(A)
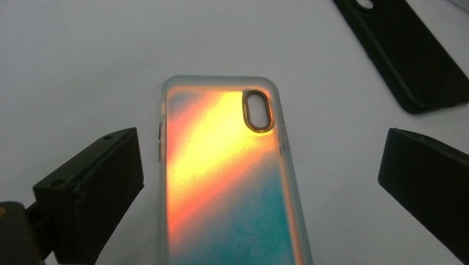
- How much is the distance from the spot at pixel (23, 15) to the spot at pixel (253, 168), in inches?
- 7.2 inches
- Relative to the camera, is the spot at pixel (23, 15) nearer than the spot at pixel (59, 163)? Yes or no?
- No
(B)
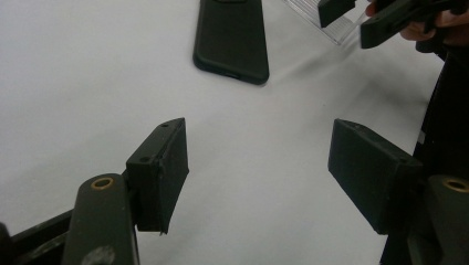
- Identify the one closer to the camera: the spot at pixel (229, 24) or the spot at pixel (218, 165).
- The spot at pixel (218, 165)
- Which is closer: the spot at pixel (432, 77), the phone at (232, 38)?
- The phone at (232, 38)
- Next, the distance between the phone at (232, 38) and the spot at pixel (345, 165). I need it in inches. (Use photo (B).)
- 7.6 inches
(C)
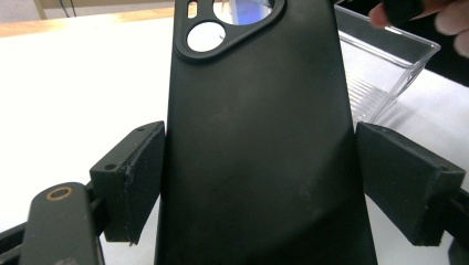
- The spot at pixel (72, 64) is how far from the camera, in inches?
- 10.6 inches
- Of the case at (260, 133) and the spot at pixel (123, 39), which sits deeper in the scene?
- The spot at pixel (123, 39)
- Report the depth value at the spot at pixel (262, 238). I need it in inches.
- 2.9 inches
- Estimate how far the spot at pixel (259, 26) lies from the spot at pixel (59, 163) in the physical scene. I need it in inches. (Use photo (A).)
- 6.7 inches
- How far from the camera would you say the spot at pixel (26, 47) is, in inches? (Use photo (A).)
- 5.9 inches
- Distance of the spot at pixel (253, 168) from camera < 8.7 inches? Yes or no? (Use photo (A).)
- Yes
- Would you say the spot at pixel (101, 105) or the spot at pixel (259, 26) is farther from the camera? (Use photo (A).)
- The spot at pixel (259, 26)
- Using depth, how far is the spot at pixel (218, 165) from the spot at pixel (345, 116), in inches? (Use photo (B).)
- 6.6 inches
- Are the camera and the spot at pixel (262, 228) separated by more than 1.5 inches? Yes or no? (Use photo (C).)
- Yes
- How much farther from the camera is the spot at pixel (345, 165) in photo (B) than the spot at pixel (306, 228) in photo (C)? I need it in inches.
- 0.9 inches
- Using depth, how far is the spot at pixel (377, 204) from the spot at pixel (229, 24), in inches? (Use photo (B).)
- 9.2 inches
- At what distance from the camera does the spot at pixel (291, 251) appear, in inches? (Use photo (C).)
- 2.9 inches
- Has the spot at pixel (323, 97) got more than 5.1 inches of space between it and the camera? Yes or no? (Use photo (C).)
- No
